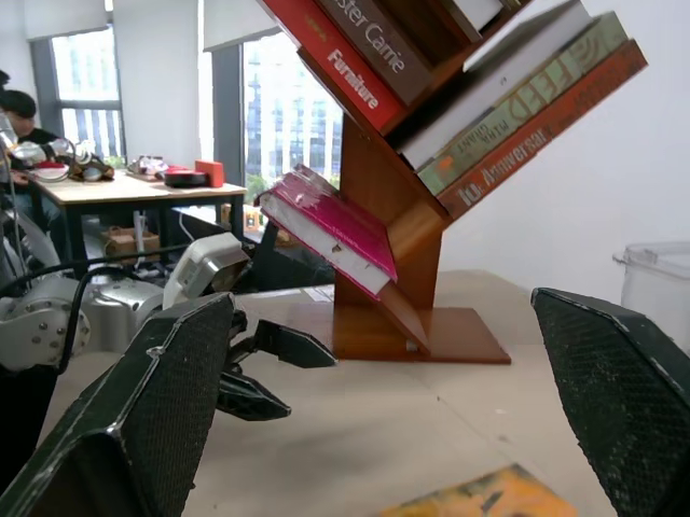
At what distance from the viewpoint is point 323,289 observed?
0.780 m

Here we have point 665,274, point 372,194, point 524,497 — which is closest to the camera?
point 524,497

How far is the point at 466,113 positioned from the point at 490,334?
32.2 centimetres

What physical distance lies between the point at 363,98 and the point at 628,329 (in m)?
0.385

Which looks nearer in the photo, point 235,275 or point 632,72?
point 235,275

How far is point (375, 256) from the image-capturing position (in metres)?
0.451

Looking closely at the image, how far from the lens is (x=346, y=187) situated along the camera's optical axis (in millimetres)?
629

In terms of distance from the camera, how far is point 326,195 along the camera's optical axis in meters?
0.545

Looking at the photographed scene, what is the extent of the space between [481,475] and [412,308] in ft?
1.022

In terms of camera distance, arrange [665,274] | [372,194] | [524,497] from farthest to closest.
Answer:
[372,194] → [665,274] → [524,497]

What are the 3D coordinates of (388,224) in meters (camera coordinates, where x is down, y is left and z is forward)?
(-0.054, -0.074, 0.637)

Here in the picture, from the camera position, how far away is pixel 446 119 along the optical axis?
1.435 feet

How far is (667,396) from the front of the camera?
0.199ft

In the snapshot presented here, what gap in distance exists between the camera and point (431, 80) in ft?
1.345

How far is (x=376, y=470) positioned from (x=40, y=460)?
0.351 metres

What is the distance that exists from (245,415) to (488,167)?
0.342 meters

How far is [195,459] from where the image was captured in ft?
0.257

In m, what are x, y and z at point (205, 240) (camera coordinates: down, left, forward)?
(-0.015, 0.101, 0.319)

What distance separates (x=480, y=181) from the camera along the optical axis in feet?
1.480

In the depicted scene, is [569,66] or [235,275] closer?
[235,275]

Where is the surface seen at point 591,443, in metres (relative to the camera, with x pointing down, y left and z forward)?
(0.034, -0.047, 0.078)

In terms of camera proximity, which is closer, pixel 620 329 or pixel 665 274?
pixel 620 329
